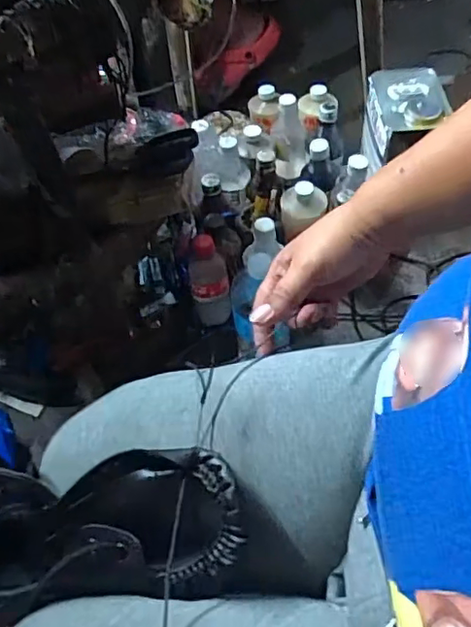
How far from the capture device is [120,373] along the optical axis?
2.786ft

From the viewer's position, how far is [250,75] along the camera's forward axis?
121.5 centimetres

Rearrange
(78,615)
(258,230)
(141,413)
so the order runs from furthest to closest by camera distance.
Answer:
(258,230) → (141,413) → (78,615)

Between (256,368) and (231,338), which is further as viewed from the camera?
(231,338)

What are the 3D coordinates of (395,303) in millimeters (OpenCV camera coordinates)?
(259, -20, 913)

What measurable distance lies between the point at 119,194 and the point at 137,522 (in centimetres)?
39.4

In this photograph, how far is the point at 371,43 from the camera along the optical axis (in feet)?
4.184

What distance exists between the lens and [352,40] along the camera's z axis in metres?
1.258

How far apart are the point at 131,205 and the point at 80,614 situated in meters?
0.425

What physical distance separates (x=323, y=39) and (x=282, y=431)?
114.5 centimetres

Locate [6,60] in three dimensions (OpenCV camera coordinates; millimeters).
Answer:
(-181, -201, 437)

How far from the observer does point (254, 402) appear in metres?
0.364

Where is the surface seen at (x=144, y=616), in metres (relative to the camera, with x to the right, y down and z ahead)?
(-0.050, 0.164, 0.322)

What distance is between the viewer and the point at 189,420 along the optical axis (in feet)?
1.184

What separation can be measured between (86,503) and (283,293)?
0.190 m

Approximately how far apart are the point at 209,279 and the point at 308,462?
0.511 metres

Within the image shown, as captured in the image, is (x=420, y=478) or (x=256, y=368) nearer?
(x=420, y=478)

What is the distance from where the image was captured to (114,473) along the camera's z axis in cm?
34.7

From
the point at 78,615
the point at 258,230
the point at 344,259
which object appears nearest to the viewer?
the point at 78,615

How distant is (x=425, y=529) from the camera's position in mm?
220

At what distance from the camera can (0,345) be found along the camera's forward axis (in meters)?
0.819

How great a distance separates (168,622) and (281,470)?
10.0 centimetres

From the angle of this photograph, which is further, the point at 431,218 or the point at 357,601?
the point at 431,218
